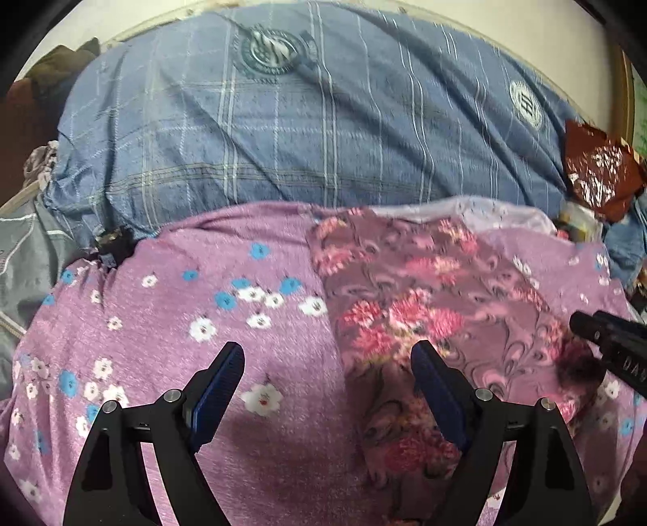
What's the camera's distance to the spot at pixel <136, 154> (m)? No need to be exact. Looks like 0.32 metres.
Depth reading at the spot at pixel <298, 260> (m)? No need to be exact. Roughly 0.34 metres.
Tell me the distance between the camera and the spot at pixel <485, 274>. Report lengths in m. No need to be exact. Depth: 0.26 metres.
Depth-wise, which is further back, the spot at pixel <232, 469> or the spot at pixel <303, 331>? The spot at pixel <303, 331>, I'd say.
